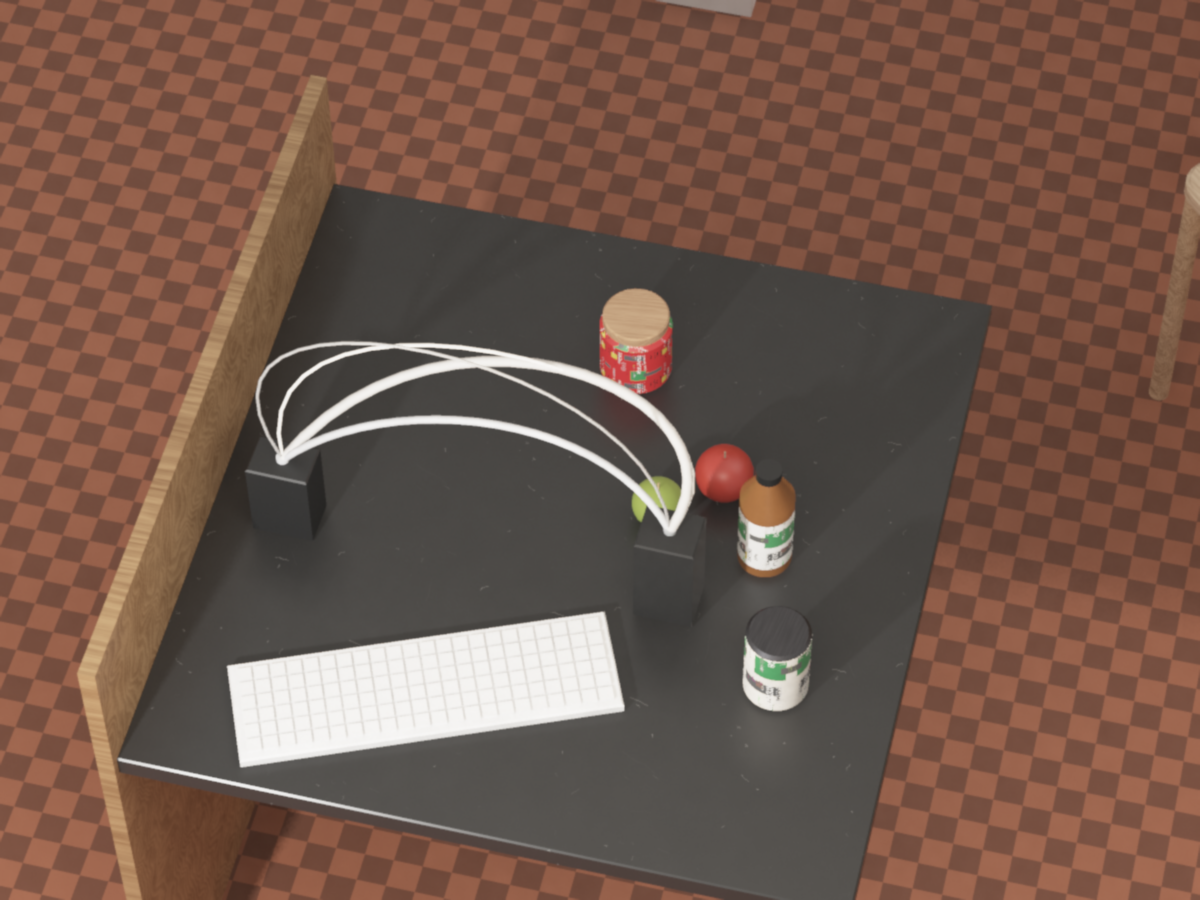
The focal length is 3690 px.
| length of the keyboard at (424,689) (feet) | 1.4 |
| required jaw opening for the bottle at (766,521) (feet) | 0.2 |
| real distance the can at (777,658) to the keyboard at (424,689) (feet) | 1.3 |
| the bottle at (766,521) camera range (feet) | 13.7 |
